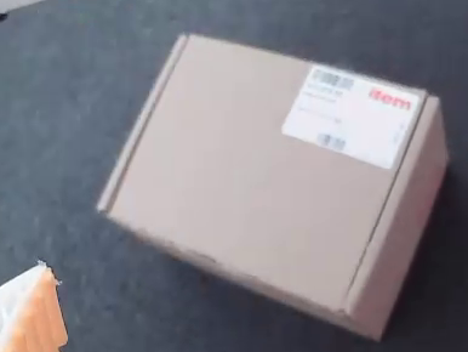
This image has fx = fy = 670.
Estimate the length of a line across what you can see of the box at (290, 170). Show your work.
Actual span: about 19.3 cm
Endpoints: (143, 108), (424, 226)
Span in pixels = sqrt((424 - 143)^2 + (226 - 108)^2) = 305 px
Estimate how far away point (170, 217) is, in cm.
38.2
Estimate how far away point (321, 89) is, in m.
0.380
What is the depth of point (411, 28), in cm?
48.7
